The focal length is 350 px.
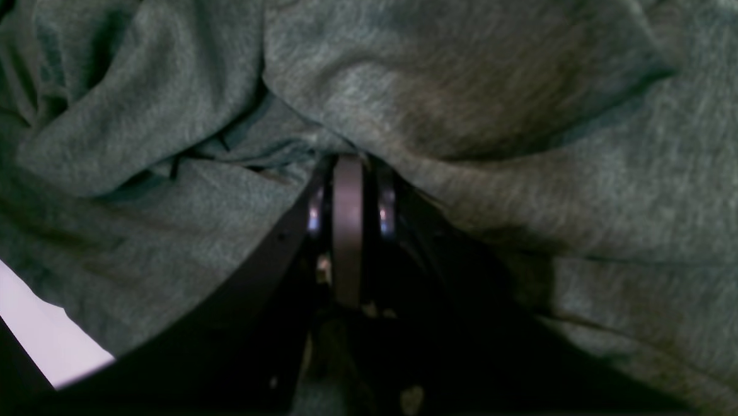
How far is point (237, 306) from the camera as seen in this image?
0.201ft

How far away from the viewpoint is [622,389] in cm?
4.7

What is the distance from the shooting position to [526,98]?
88 mm

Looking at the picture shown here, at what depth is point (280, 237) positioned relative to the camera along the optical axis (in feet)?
0.266

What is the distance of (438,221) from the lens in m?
0.086
